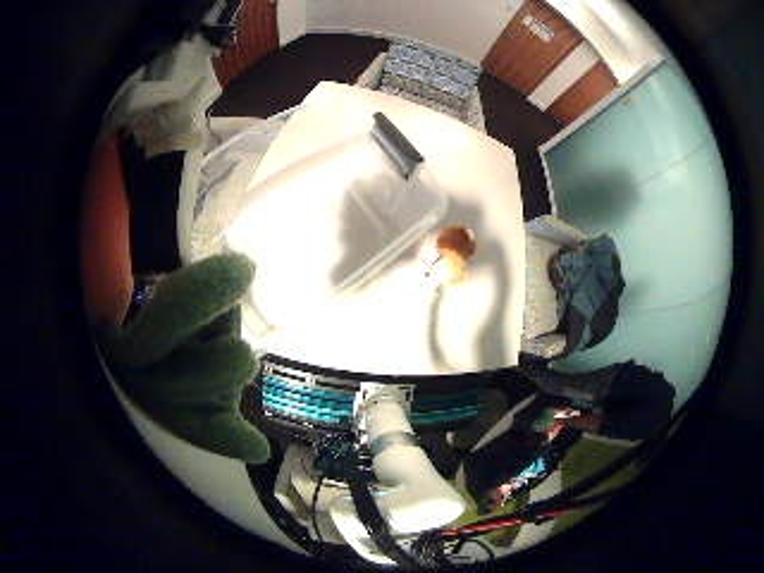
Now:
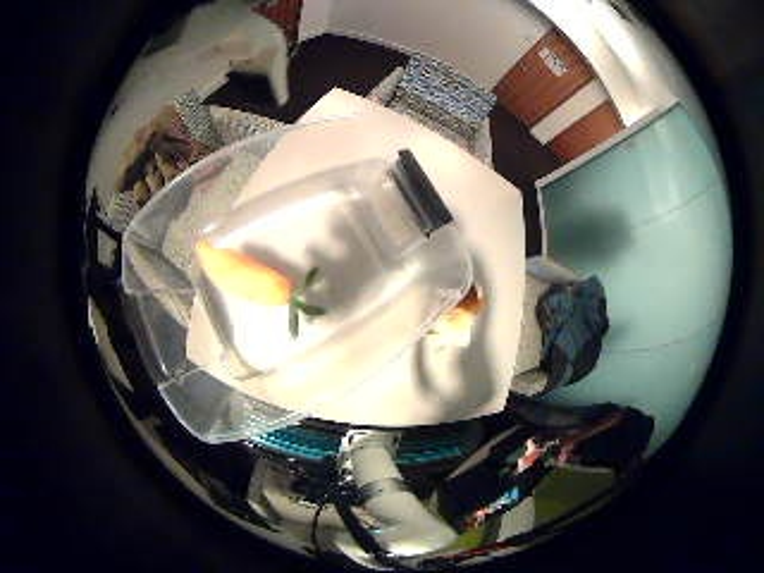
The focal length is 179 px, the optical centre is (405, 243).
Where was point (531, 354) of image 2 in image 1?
[547, 315]
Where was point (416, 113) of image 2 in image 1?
[404, 92]
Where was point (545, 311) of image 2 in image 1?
[558, 271]
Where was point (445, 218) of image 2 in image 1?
[417, 158]
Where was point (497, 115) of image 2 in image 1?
[491, 87]
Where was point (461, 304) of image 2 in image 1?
[456, 250]
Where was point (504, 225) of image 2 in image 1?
[498, 182]
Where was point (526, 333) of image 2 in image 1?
[539, 293]
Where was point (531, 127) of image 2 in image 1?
[527, 95]
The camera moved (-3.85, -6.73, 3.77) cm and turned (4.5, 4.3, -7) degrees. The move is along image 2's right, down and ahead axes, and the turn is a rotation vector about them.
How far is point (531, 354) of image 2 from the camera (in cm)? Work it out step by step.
In image 1: (547, 315)
Lens distortion: too large to triangulate
Estimated depth ≈ 88.9 cm
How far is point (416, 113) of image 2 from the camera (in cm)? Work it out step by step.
In image 1: (404, 92)
Lens distortion: too large to triangulate
Estimated depth ≈ 112.9 cm
